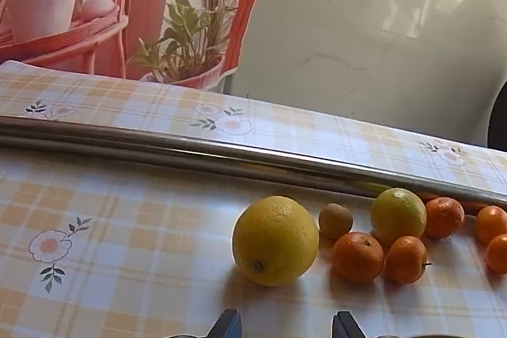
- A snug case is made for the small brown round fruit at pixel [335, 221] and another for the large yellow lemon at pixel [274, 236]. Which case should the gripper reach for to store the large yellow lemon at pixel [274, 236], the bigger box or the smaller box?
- The bigger box.
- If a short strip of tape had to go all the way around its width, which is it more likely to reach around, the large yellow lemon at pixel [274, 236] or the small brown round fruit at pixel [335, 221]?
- The small brown round fruit.
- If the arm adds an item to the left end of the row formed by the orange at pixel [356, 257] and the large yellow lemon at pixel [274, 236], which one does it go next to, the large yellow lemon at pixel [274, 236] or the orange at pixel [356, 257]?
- The large yellow lemon.
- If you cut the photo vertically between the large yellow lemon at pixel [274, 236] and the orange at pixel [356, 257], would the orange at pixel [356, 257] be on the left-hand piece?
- No.
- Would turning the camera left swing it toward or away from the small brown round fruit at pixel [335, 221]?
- Away from.
